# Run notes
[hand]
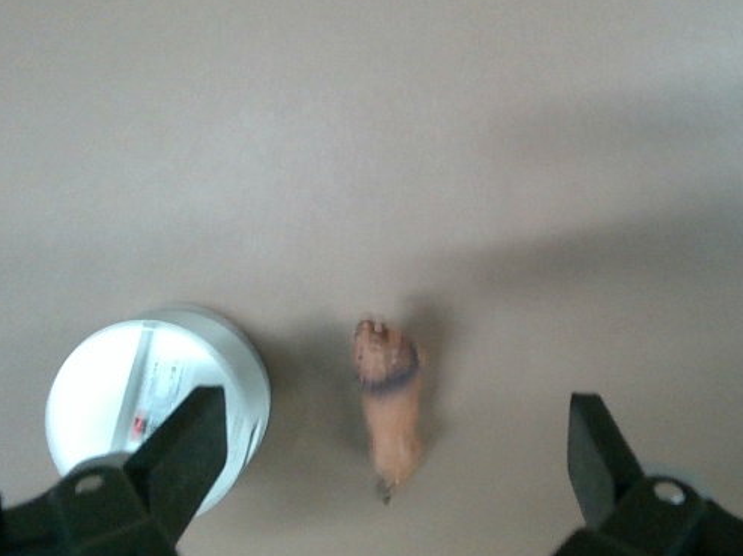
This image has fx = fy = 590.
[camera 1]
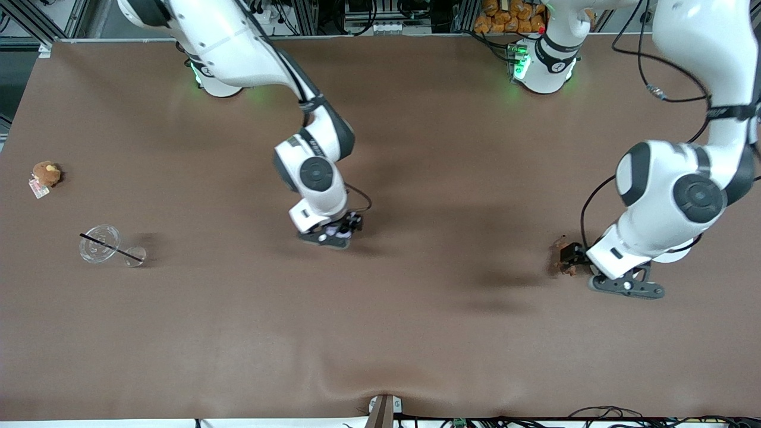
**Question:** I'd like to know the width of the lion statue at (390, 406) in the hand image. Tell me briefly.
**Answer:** The breadth of the lion statue at (390, 406) in the hand image is about 1.2 inches.

